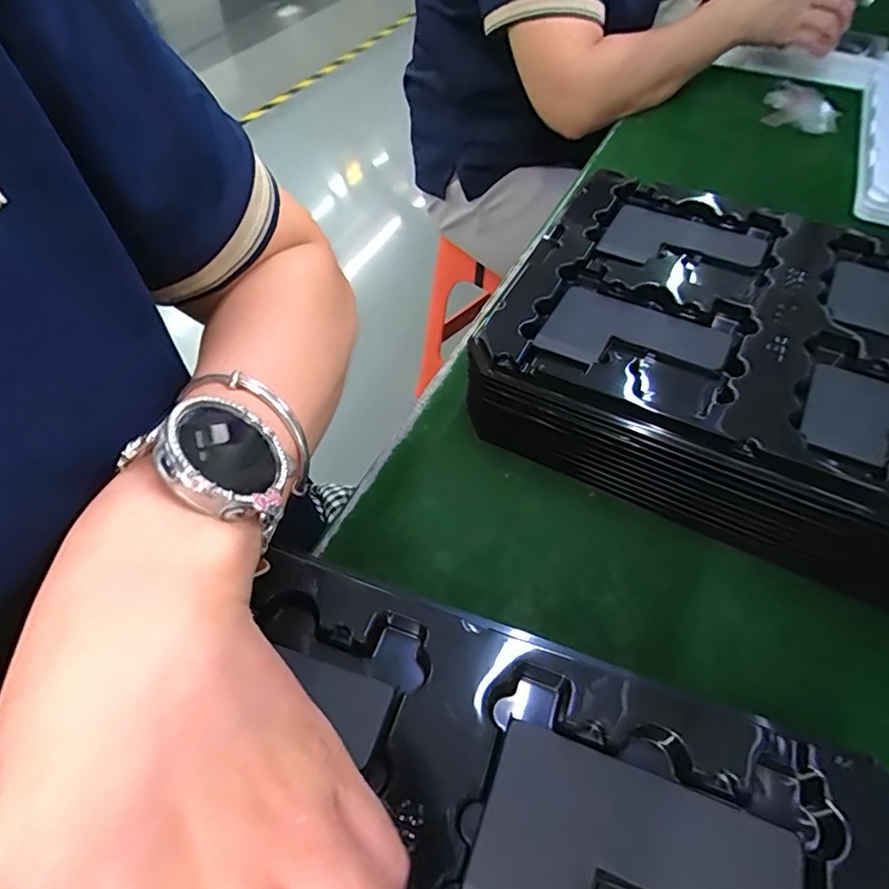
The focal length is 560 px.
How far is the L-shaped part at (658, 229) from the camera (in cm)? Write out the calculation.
Endpoints: (606, 229), (760, 265)
Real size ≈ 10.3 cm
Size in pixels = sqrt((760 - 606)^2 + (265 - 229)^2) = 158 px
Distance from the camera = focal length * real size / size in pixels = 560 * 10.3 / 158 = 36.5 cm
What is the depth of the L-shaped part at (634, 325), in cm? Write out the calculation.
Endpoints: (550, 315), (723, 368)
Real size ≈ 10.0 cm
Size in pixels = sqrt((723 - 550)^2 + (368 - 315)^2) = 181 px
Distance from the camera = focal length * real size / size in pixels = 560 * 10.0 / 181 = 30.9 cm
